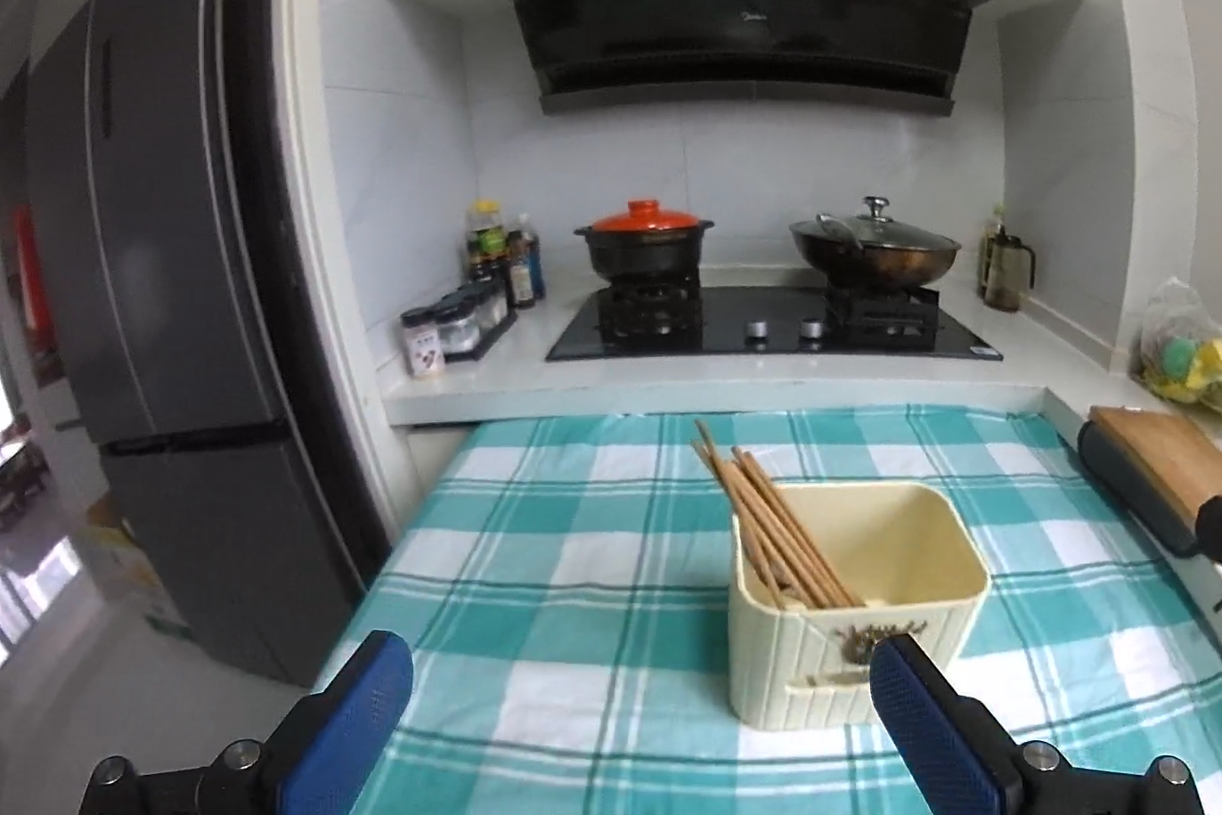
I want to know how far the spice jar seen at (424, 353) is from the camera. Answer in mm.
The depth is 791 mm.

